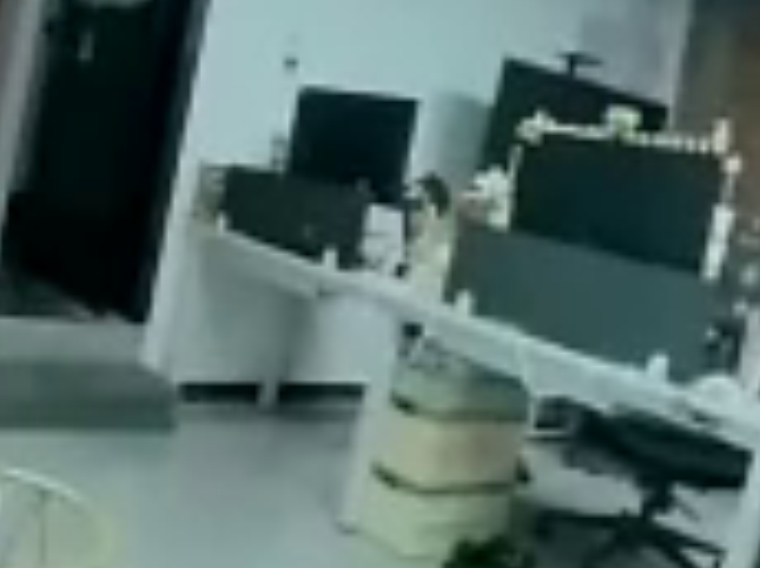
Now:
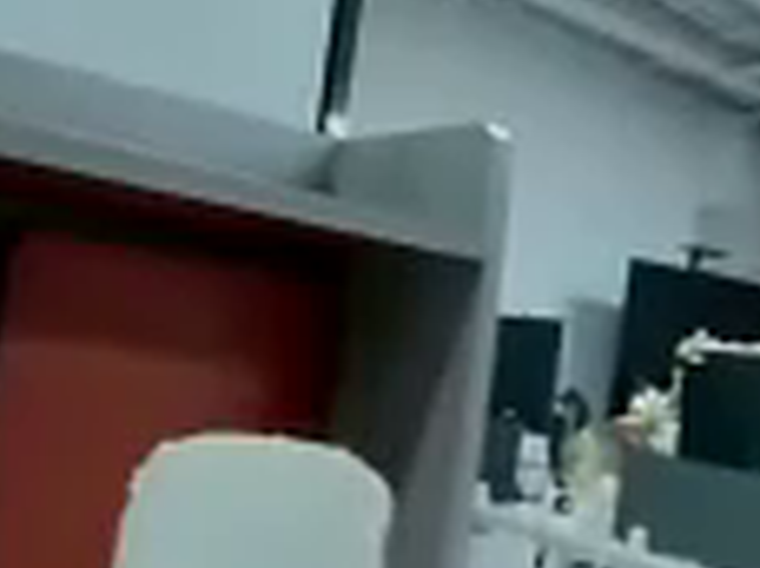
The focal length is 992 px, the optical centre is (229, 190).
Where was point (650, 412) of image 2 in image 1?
[492, 190]
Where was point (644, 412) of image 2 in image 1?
[486, 190]
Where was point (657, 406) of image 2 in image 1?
[498, 184]
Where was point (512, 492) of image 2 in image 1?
[357, 258]
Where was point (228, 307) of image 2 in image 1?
out of view
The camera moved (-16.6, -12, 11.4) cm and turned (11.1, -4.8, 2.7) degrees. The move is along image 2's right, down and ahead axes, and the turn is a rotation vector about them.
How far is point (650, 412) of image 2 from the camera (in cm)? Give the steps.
In image 1: (492, 190)
Lens distortion: too large to triangulate
Estimated depth ~ 270.7 cm
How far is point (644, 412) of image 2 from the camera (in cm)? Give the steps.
In image 1: (486, 190)
Lens distortion: too large to triangulate
Estimated depth ~ 272.3 cm
